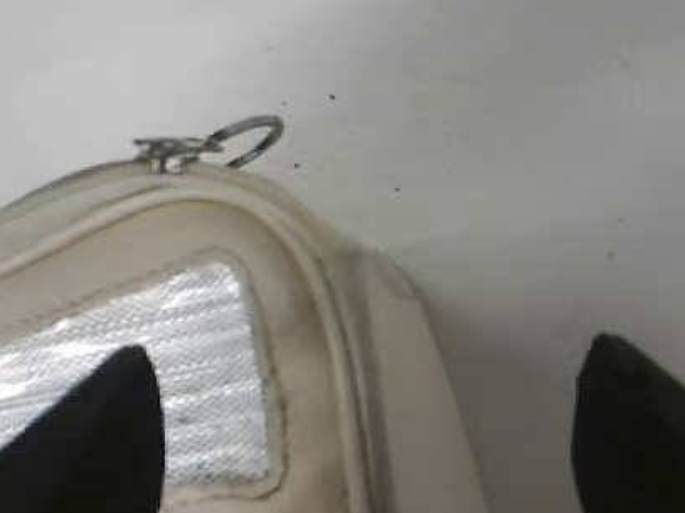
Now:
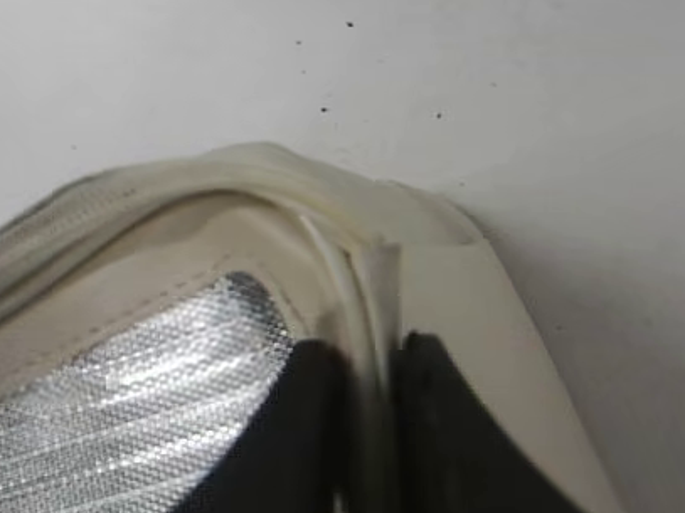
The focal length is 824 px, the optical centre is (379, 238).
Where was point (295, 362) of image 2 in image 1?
on the gripper
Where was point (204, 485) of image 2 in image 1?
on the gripper
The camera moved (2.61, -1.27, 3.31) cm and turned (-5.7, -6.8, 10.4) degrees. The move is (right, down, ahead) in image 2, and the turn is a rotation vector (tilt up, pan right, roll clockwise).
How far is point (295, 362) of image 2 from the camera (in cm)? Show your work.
Same point in image 1: it moves with the camera, so can't triangulate
Estimated depth ≈ 11.0 cm
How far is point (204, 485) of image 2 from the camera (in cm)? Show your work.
Same point in image 1: it moves with the camera, so can't triangulate
Estimated depth ≈ 8.2 cm
